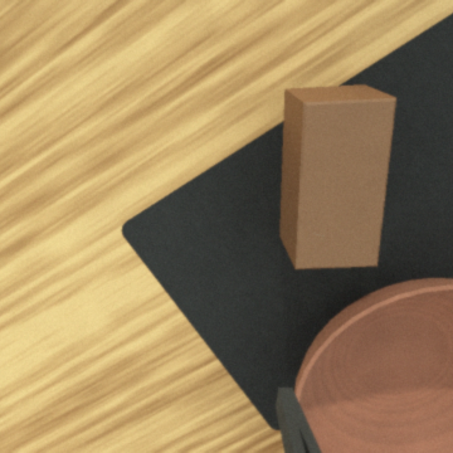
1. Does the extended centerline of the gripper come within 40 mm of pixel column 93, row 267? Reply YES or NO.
NO
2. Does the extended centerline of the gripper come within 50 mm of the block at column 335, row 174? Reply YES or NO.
NO
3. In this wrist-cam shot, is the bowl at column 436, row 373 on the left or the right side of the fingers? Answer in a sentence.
To center on the bowl at column 436, row 373, the arm must translate right.
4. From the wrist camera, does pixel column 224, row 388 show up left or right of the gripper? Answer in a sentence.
From the hand's current position, pixel column 224, row 388 is to the right.
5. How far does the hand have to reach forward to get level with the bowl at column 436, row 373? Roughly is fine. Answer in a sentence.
The fingertips would come level with the bowl at column 436, row 373 after a forward move of 164 mm.
